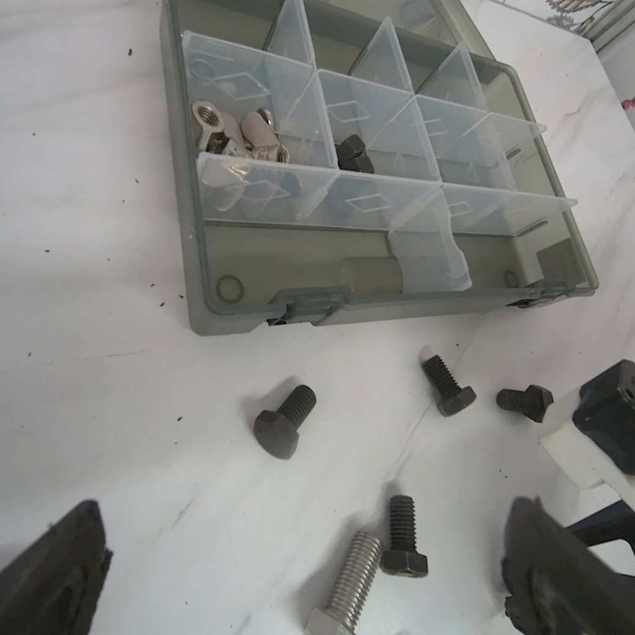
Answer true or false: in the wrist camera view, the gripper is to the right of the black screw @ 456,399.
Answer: false
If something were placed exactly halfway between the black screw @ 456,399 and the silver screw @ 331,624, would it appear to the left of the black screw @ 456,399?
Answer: yes
